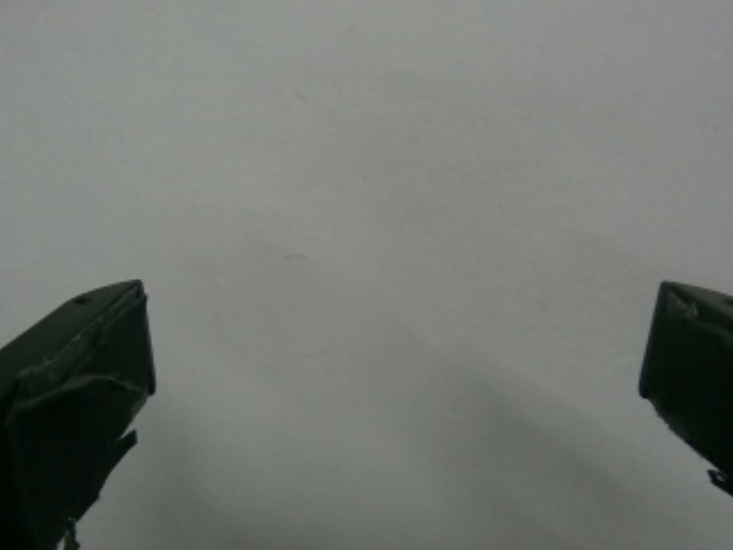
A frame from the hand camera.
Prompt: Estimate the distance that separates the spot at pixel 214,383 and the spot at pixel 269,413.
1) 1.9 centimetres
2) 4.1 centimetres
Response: 1

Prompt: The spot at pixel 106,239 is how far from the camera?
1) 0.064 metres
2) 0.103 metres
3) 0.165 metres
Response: 3

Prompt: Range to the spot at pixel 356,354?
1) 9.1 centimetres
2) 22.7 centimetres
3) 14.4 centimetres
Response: 3

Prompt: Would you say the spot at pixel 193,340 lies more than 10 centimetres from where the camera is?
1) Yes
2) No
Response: 1

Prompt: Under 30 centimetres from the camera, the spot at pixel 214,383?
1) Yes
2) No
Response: 1

